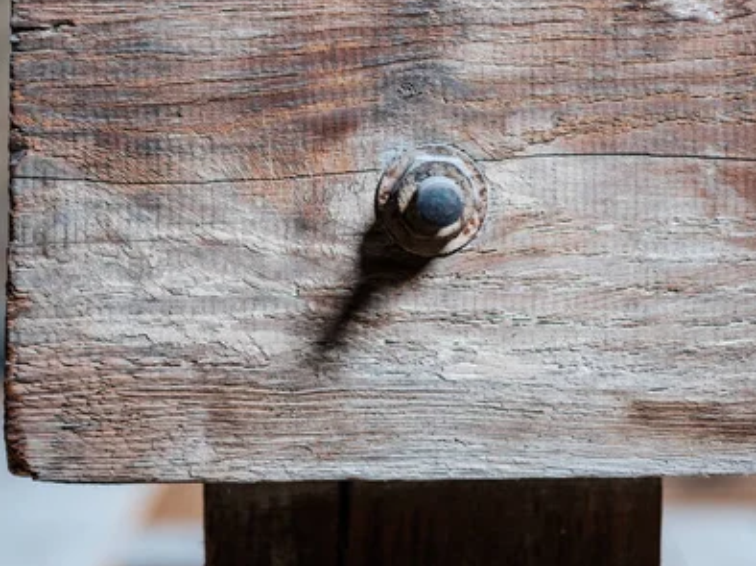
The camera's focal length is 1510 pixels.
Q: Tell me the distance from the viewpoint to the metal bolt located at (432, 200). (Unit: centimeters) Answer in JSON.
A: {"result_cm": 39.9}
Q: What's the minimum gripper opening that fits around the metal bolt located at (432, 200)? (Unit: centimeters) Answer in JSON.
A: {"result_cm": 3.0}
